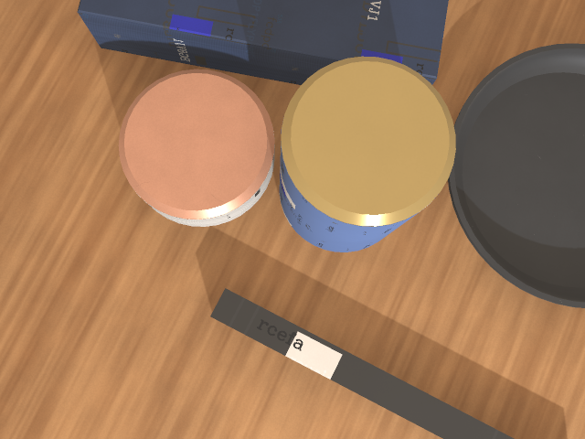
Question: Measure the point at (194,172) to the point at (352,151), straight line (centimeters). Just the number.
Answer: 11

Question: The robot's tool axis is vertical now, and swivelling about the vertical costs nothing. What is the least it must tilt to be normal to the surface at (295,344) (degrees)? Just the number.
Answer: 0

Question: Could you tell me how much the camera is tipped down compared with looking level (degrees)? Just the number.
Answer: 81

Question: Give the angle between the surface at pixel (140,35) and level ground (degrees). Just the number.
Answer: 90

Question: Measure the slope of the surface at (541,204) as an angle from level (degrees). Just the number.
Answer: 0

